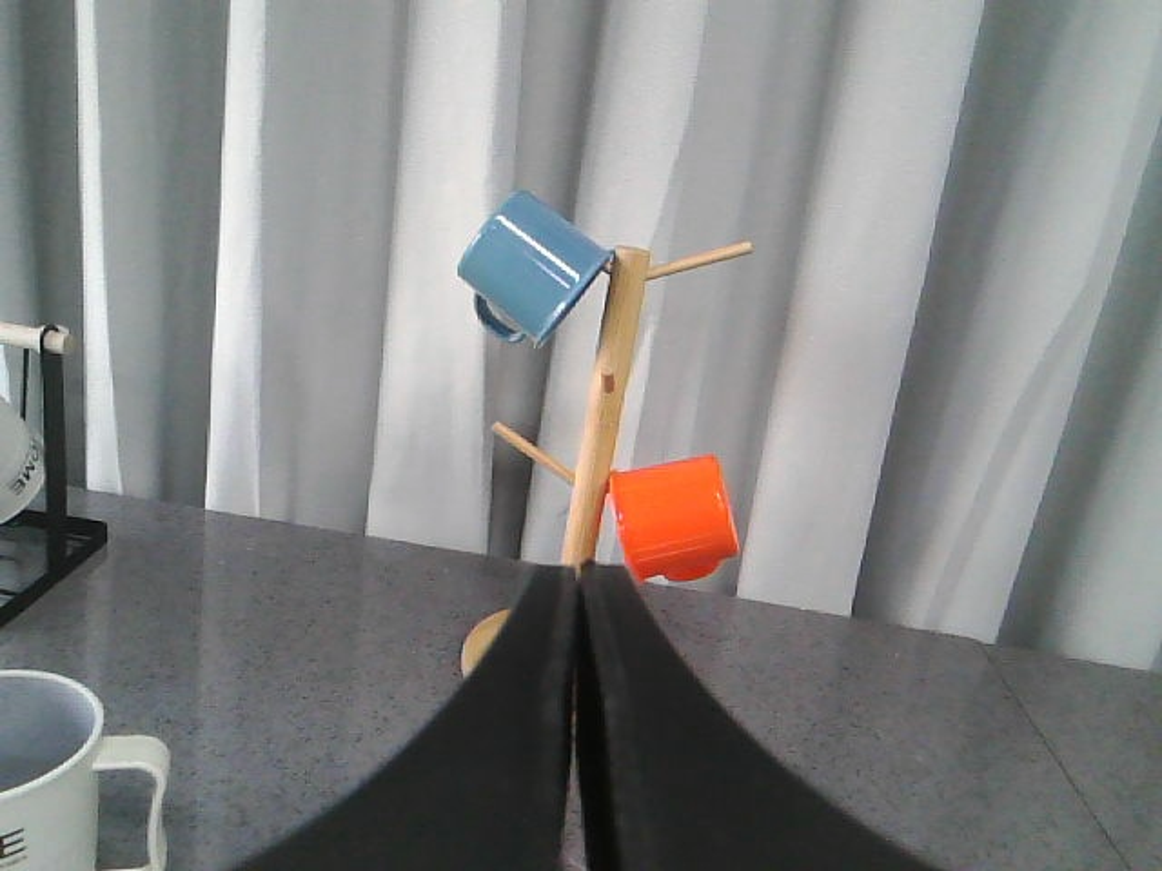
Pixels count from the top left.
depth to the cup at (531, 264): 19.8 inches.
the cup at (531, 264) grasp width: 2.7 inches.
